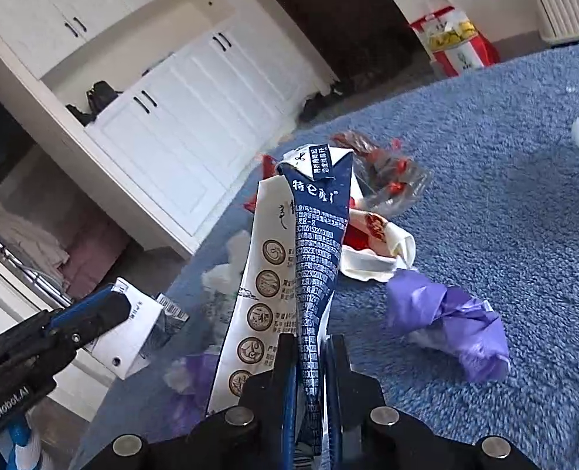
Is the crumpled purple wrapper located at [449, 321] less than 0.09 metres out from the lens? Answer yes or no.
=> no
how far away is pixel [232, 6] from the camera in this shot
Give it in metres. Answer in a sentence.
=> The depth at pixel [232, 6] is 2.17 metres.
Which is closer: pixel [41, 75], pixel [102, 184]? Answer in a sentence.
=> In the depth comparison of pixel [41, 75] and pixel [102, 184], the closer one is pixel [41, 75].
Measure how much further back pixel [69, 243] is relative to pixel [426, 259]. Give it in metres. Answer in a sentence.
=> The depth of pixel [69, 243] exceeds that of pixel [426, 259] by 2.75 metres.
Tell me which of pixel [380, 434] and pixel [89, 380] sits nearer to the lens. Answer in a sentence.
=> Of pixel [380, 434] and pixel [89, 380], the lower depth value goes to pixel [380, 434].
